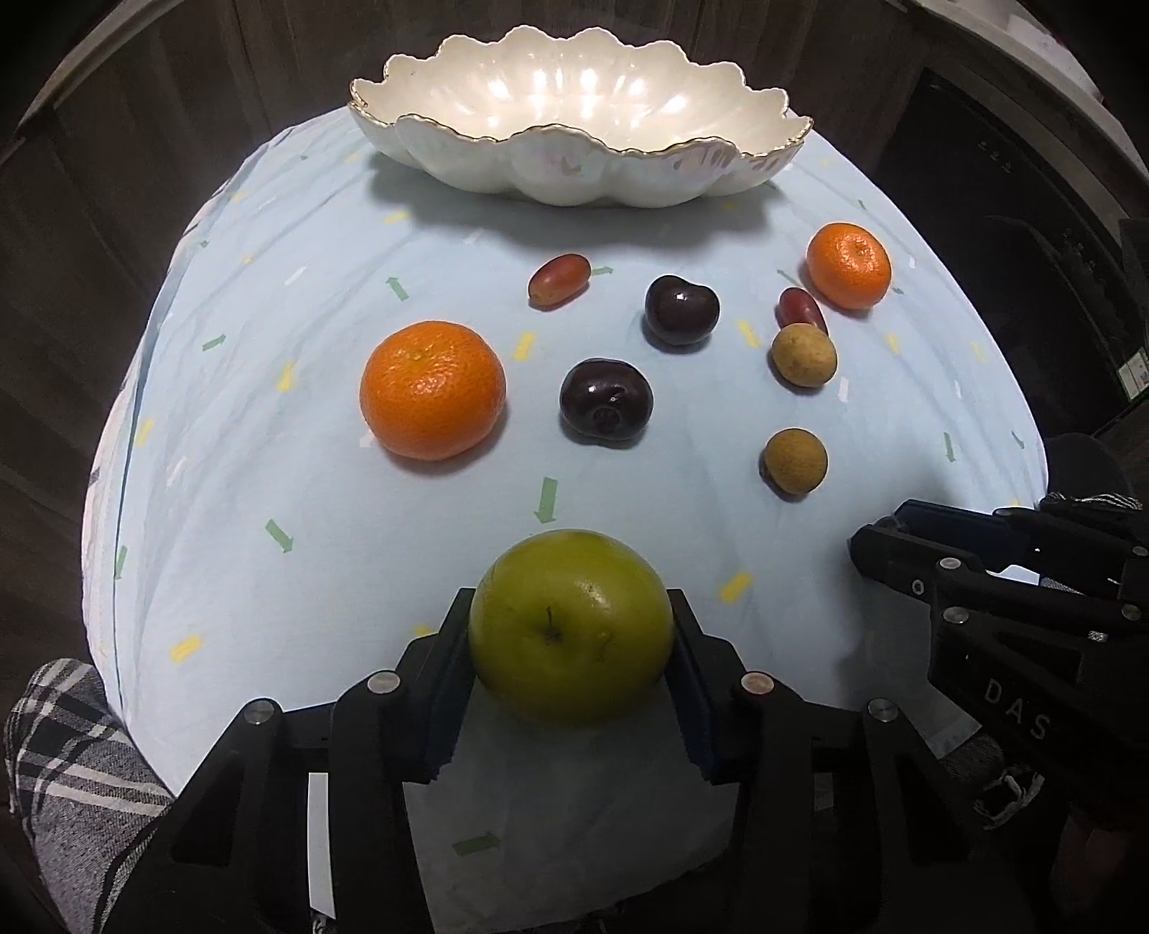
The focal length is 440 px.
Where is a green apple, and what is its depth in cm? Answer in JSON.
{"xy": [572, 621], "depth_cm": 8.7}
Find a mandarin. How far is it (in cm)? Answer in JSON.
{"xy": [432, 390], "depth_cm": 12.0}
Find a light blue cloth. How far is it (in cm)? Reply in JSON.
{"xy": [261, 552], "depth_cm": 12.6}
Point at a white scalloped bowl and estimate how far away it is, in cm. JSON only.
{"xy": [588, 118], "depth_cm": 25.0}
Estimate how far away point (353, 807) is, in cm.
4.5
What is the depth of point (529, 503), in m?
0.139
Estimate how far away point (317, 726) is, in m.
0.067
